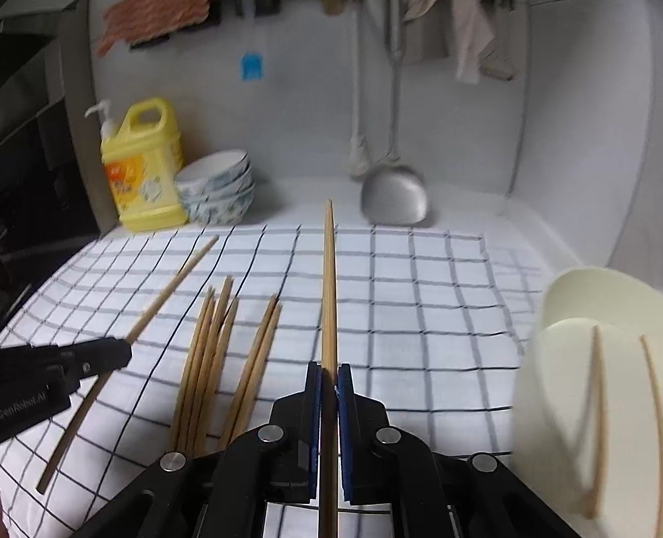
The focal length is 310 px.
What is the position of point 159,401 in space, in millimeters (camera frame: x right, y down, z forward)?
(-142, 105, 207)

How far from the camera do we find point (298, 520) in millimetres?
139

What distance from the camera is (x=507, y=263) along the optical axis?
1.122 ft

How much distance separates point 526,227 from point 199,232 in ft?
1.642

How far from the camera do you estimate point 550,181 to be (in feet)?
1.177

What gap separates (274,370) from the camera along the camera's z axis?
0.238 meters

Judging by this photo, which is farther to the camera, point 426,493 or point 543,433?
point 543,433

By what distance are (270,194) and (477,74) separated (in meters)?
0.377

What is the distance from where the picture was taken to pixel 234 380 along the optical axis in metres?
0.228

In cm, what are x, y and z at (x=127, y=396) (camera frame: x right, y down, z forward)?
(-17.8, 10.5, 20.7)

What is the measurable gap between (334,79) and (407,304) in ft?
1.127

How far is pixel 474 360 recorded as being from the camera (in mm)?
236

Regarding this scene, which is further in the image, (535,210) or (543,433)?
(535,210)

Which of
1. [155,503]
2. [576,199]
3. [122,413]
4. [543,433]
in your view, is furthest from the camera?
[576,199]

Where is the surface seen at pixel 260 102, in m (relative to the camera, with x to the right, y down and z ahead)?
(-0.109, -0.266, 0.427)

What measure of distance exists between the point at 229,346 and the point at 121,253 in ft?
0.955

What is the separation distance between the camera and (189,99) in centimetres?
41.9

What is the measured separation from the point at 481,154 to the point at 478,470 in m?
0.511

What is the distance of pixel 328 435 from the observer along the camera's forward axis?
97 mm

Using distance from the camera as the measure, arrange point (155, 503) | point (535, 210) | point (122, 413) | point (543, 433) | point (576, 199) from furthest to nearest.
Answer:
point (535, 210) > point (576, 199) > point (122, 413) > point (543, 433) > point (155, 503)

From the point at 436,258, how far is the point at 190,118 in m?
0.442

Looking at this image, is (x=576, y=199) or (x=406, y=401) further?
(x=576, y=199)

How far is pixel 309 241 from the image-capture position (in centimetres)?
38.3
